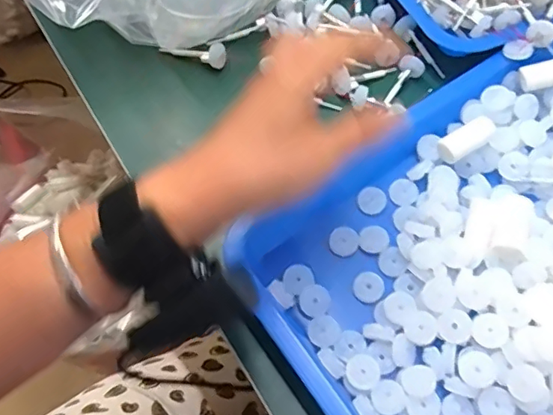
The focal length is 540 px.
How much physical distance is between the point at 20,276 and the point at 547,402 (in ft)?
0.989

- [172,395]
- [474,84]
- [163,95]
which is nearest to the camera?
[474,84]

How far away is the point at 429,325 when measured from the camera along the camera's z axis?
350mm

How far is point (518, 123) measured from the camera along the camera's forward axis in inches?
16.64

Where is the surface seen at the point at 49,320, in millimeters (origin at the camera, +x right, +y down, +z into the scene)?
(-116, 58, 278)

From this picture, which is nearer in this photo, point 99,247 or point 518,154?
point 99,247

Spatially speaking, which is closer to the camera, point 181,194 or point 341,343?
point 181,194

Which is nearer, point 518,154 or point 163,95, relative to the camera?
point 518,154

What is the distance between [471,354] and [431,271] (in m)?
0.056

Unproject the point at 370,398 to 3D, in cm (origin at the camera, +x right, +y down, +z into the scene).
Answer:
(5.8, 11.7, 33.7)

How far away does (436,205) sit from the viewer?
15.25 inches

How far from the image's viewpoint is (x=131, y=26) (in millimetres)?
471

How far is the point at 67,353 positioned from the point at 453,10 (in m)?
0.615

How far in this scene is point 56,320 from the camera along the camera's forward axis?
0.916ft

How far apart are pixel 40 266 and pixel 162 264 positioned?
0.059 metres

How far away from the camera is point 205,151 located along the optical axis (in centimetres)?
26.9

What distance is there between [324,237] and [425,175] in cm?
9.0

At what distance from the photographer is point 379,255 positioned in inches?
15.21

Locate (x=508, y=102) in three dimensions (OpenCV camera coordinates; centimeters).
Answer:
(18.1, -8.2, 42.4)

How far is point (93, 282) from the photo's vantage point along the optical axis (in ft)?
0.881

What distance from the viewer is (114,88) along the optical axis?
588mm

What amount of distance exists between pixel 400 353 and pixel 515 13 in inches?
11.27

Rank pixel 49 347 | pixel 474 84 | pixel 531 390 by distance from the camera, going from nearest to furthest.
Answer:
1. pixel 49 347
2. pixel 531 390
3. pixel 474 84
